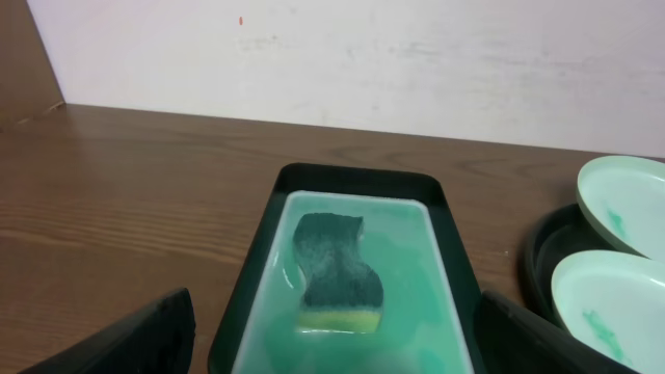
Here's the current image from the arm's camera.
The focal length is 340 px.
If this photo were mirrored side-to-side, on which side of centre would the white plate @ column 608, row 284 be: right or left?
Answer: left
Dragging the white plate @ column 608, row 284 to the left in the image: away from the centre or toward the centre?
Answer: toward the centre
